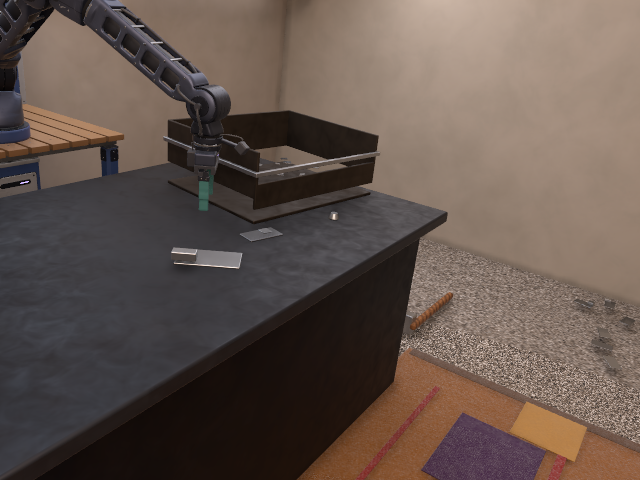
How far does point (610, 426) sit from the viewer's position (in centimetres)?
213.4

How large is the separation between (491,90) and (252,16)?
1.533 meters

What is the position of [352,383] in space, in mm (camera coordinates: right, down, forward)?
(106, 466, 1868)

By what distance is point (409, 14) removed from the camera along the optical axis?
11.079 ft

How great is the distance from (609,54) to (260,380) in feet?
8.256

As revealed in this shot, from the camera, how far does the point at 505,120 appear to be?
3.232m

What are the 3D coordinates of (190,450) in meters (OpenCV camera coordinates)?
(-0.272, 0.443, 1.210)

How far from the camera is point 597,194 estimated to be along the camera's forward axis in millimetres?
3067

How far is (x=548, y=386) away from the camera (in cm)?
233.1

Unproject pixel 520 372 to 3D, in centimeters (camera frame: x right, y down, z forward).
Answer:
(83.8, 55.4, 240.4)

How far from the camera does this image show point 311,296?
4.356 feet

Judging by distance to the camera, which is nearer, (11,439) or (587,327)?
(11,439)

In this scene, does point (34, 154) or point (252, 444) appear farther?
point (34, 154)

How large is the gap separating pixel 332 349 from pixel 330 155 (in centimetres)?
79.5

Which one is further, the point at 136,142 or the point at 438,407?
the point at 136,142

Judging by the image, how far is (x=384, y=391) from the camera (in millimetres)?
2160

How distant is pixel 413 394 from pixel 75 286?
4.461 feet

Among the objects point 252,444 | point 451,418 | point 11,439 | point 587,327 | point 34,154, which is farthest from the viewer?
point 587,327

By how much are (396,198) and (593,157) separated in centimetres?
154.6

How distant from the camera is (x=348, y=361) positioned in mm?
1785

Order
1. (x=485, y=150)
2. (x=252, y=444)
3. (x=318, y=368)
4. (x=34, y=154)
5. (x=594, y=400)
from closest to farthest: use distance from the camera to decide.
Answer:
1. (x=252, y=444)
2. (x=318, y=368)
3. (x=34, y=154)
4. (x=594, y=400)
5. (x=485, y=150)

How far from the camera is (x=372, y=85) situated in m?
3.631

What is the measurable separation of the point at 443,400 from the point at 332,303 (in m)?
0.835
